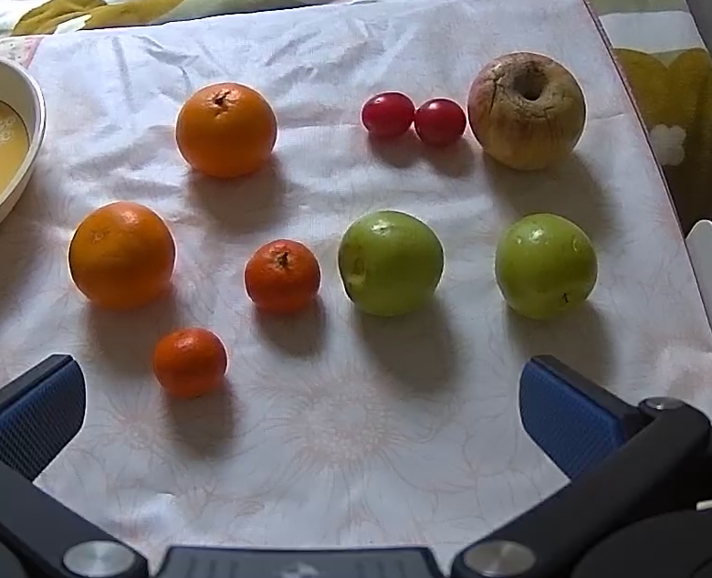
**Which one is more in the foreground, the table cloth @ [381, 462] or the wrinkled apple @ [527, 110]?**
table cloth

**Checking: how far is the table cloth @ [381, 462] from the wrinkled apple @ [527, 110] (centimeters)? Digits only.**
20.9

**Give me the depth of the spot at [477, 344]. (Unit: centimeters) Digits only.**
35.3

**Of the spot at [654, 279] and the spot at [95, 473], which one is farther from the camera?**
spot at [654, 279]

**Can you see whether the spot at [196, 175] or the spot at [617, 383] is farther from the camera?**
spot at [196, 175]

